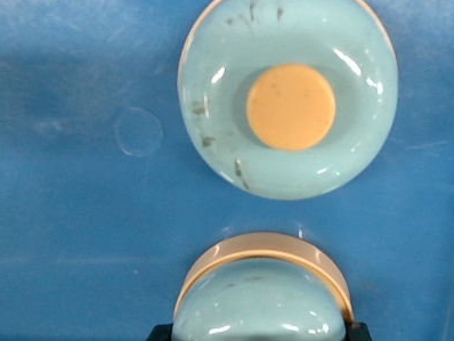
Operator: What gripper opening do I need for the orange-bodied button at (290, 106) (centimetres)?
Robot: It measures about 2.0 centimetres.
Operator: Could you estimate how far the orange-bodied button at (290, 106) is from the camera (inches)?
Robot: I'd say 3.9 inches.
